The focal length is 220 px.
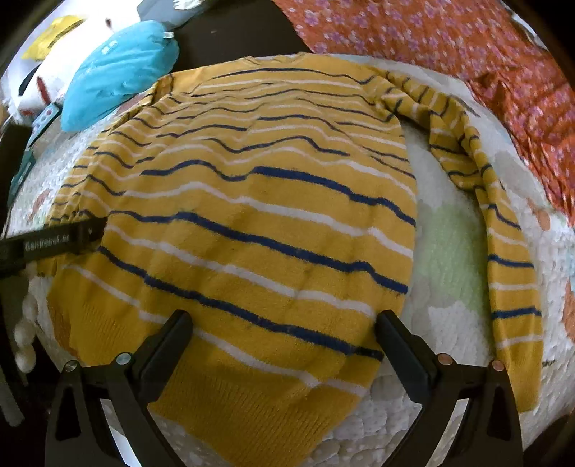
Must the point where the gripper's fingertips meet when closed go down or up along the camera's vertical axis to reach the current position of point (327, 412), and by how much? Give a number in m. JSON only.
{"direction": "down", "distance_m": 0.048}

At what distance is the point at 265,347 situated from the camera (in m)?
0.10

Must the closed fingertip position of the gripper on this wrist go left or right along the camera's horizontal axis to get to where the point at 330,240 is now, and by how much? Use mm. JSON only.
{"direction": "right", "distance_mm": 25}

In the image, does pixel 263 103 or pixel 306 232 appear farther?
pixel 263 103

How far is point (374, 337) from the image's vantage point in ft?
0.34

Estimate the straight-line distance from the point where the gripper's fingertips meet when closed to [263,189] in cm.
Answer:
7.4

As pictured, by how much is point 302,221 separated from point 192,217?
2.61 inches

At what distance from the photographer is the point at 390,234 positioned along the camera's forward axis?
4.96 inches

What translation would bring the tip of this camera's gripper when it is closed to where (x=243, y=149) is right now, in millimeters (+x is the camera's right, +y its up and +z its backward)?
(-35, 115, -37)

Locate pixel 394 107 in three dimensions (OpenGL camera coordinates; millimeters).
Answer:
(130, 165, -201)

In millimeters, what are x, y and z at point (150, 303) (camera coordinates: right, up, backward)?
(-79, -34, -112)

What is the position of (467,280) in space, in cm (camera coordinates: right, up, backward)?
(13.1, -2.4, -11.8)

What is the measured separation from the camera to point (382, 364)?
0.331 feet

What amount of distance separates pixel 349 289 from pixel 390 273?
0.03 metres

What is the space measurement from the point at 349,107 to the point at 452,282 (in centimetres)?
21.4

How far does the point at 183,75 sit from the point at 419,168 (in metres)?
0.48

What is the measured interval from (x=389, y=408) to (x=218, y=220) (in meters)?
0.15

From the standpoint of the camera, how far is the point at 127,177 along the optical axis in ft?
0.61

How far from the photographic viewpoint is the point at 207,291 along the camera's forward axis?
11.5 cm

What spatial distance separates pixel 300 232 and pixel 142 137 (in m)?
0.27

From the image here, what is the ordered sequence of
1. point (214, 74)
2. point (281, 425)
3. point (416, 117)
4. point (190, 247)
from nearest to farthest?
1. point (281, 425)
2. point (190, 247)
3. point (416, 117)
4. point (214, 74)

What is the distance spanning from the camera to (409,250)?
12.3cm

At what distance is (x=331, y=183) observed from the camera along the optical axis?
13.7 cm

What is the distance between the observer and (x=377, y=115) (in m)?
0.21

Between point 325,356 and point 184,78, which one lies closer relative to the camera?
point 325,356

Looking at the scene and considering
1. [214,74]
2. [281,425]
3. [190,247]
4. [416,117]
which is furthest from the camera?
[214,74]
